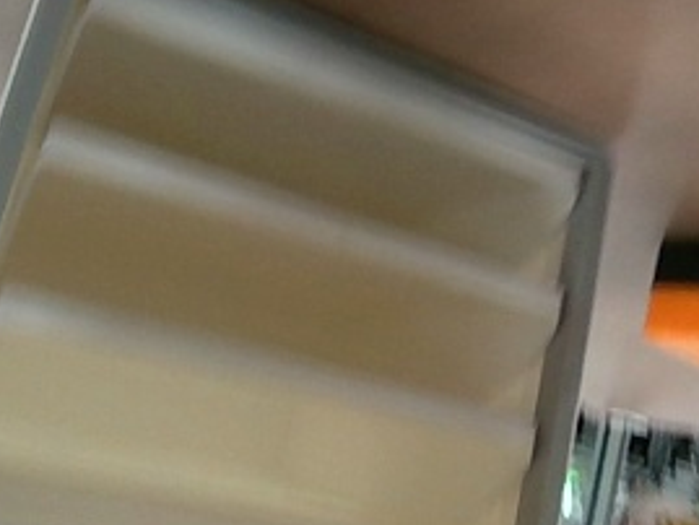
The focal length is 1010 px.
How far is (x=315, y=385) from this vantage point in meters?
0.439

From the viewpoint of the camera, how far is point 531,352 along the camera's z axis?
50.1 centimetres

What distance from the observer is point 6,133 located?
0.401m

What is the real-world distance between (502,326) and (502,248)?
4.2cm

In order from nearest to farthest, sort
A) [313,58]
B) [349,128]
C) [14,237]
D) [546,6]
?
1. [546,6]
2. [14,237]
3. [313,58]
4. [349,128]

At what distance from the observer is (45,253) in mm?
421

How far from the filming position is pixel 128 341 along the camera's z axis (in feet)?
1.353

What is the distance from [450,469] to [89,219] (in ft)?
0.662

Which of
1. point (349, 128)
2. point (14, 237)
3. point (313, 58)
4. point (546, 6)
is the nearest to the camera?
point (546, 6)

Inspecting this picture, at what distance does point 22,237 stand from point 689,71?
0.280 meters

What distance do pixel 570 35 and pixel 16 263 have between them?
0.788 feet

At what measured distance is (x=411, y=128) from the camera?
482mm

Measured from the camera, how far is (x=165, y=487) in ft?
1.433

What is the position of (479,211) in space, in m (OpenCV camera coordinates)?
(0.068, -0.026, 0.518)

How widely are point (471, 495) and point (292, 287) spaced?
0.441ft

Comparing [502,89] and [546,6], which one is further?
[502,89]

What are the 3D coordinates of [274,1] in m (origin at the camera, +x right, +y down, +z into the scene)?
(-0.033, -0.115, 0.445)

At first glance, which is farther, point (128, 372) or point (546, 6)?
point (128, 372)

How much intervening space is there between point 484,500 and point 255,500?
0.373ft

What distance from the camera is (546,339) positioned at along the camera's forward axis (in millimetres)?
502

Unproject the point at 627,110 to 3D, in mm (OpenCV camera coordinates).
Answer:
(130, -71, 459)

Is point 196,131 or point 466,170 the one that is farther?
point 466,170

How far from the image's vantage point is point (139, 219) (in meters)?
0.438
